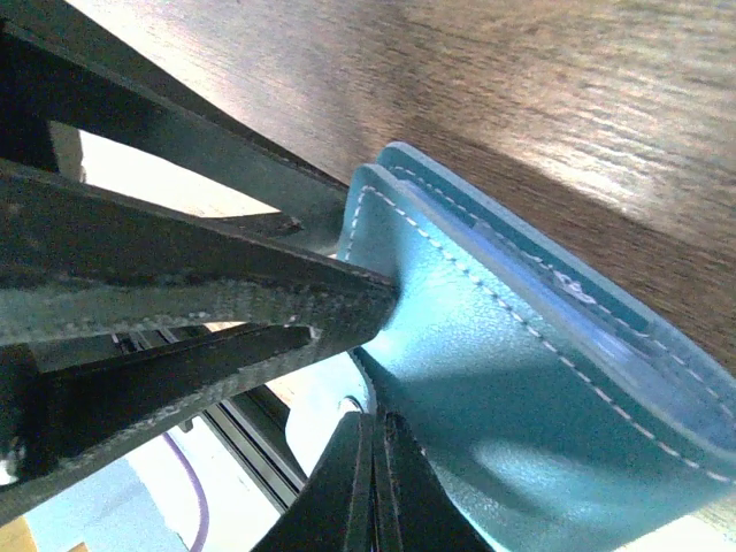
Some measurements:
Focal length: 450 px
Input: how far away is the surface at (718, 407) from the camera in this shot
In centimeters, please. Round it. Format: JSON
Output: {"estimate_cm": 6}
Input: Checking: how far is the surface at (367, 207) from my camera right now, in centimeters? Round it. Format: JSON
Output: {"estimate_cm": 8}
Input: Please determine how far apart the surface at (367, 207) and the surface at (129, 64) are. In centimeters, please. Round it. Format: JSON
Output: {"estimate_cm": 5}
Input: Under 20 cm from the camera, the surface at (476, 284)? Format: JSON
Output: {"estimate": true}
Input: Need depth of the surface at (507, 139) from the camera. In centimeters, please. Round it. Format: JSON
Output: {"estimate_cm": 8}
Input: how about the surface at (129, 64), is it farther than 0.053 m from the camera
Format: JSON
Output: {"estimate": true}
